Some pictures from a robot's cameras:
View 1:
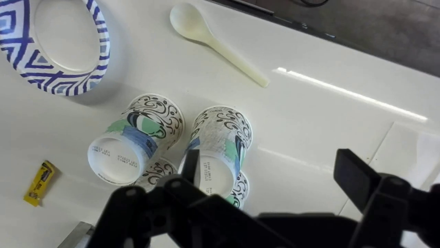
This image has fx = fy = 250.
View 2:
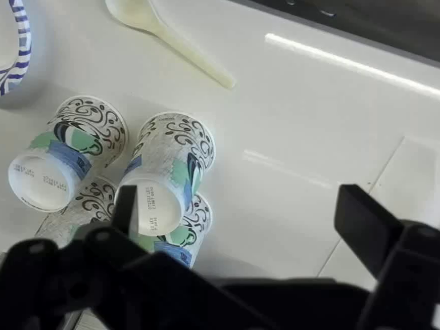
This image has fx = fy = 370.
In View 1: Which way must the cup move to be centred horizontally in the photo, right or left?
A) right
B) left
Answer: A) right
